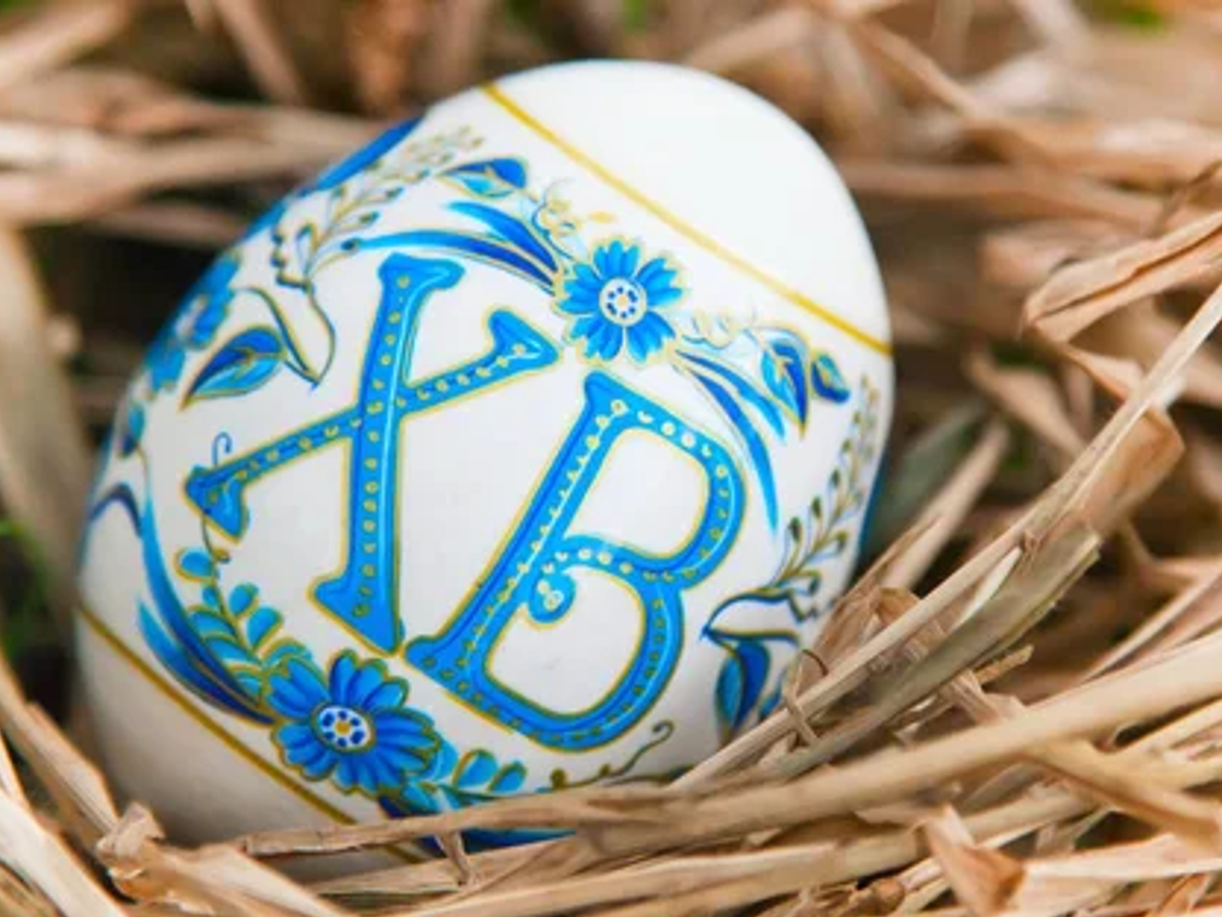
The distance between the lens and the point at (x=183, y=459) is 14.6 cm.
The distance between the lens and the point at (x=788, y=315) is 14.8 cm.
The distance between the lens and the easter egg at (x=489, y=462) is 14.1 cm.
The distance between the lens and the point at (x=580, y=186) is 14.7 cm.
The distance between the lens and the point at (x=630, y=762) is 14.8 cm.
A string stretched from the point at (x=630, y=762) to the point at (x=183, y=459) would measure 3.2 cm.
